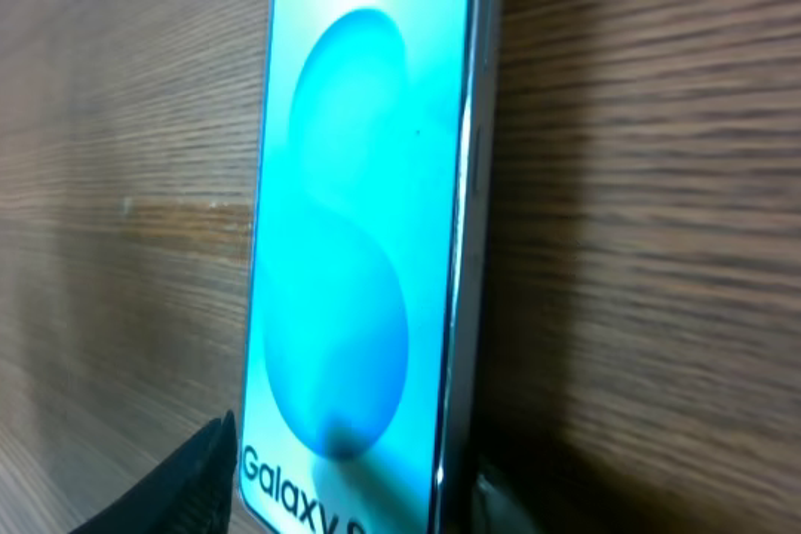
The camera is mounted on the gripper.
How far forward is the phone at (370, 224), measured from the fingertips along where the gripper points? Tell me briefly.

1.7 cm along the approach axis.

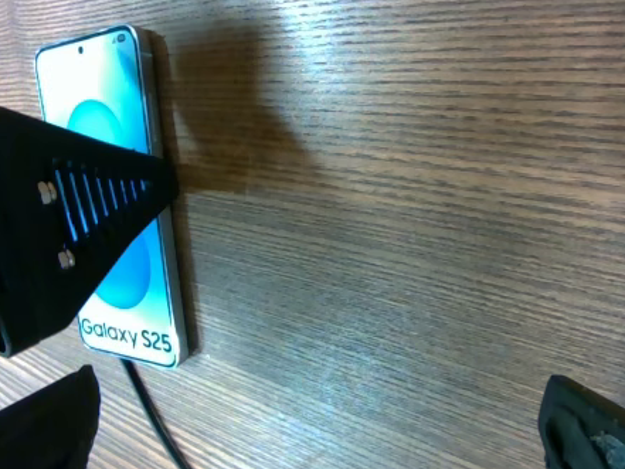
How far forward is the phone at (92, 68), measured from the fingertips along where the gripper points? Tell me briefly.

12.8 cm along the approach axis.

